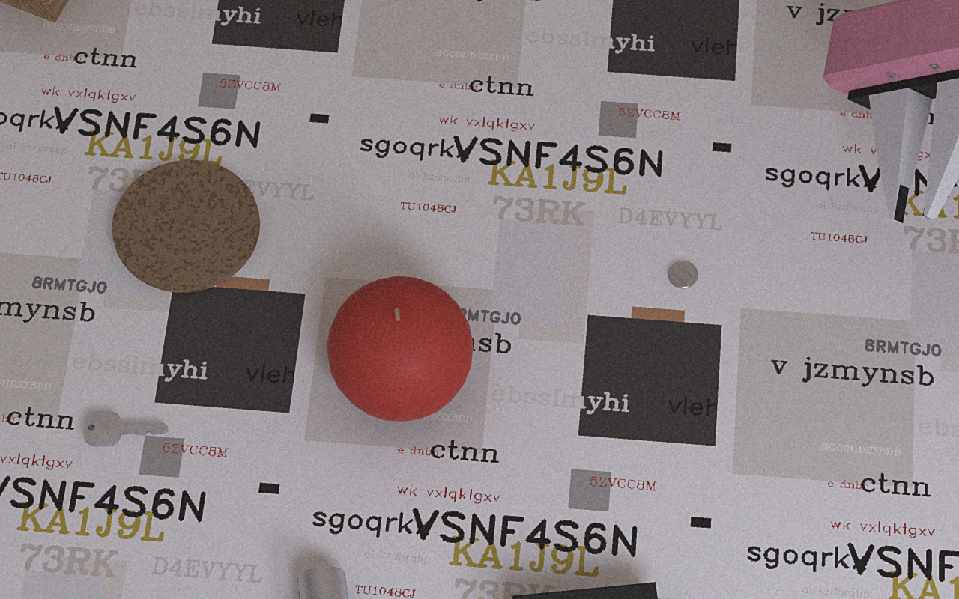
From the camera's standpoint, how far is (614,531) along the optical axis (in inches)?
59.49

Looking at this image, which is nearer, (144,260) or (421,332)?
(421,332)

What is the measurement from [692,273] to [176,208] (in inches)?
12.29

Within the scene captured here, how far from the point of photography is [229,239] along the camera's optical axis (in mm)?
1594

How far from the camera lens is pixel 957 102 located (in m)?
1.46

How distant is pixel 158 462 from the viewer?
60.38 inches

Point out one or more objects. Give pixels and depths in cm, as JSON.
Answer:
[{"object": "key", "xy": [115, 427], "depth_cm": 154.0}]

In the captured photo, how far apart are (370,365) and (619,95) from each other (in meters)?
0.27

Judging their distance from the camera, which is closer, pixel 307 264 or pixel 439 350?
pixel 439 350

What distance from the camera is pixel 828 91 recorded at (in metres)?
1.64

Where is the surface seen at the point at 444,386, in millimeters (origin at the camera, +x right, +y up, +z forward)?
(-20, -49, 1498)

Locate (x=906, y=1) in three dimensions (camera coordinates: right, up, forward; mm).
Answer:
(240, 168, 1498)

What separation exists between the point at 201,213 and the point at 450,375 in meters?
0.21

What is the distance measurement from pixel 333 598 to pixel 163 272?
240 millimetres

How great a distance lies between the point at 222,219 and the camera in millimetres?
1601

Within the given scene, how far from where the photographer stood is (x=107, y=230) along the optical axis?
5.258 ft

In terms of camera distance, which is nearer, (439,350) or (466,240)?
(439,350)

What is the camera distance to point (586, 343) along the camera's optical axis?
156.5 centimetres
